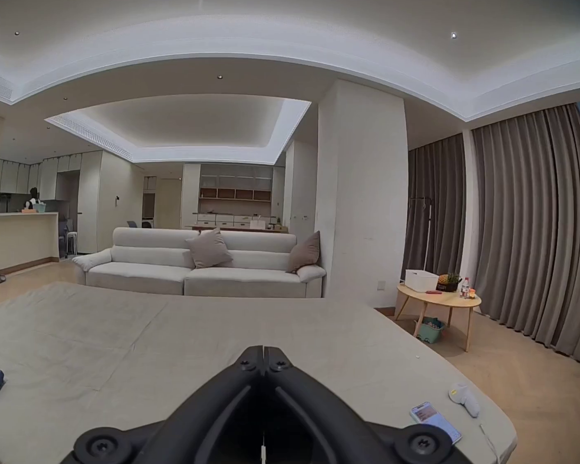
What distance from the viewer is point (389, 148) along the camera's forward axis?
214.7 cm

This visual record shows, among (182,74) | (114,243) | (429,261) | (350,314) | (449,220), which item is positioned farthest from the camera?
(429,261)

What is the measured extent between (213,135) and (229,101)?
160.0cm

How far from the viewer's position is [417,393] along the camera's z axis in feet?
1.57

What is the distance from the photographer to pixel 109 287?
183.2 centimetres

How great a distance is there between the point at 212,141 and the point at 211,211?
179.7cm

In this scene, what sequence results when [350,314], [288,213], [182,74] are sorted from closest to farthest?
[350,314] < [182,74] < [288,213]

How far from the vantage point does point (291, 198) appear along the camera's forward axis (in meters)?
4.14

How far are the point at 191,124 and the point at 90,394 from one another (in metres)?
4.55

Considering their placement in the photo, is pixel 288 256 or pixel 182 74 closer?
pixel 182 74

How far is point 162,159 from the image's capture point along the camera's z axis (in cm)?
530.8

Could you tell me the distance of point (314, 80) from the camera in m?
2.08

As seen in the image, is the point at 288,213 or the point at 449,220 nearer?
the point at 449,220

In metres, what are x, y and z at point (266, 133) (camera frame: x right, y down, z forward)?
(-0.442, -2.020, 4.490)

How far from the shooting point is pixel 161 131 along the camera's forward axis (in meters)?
4.11

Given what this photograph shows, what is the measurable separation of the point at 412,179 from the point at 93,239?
6.57 metres

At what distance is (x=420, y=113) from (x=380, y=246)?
180.0 centimetres

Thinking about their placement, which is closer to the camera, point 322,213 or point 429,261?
point 322,213

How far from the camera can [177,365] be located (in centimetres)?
53.7

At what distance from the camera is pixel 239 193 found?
583.7cm

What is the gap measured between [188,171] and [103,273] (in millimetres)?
4389

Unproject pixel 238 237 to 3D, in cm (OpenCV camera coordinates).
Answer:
(-59.6, 5.9, 267.0)

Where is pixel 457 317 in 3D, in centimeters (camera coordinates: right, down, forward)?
(200.8, 93.7, 218.6)
